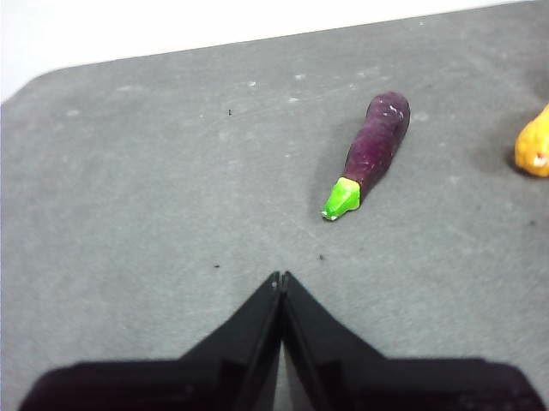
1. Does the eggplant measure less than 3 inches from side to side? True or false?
true
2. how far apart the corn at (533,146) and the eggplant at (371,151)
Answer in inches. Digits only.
4.7
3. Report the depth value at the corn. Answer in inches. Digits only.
11.6
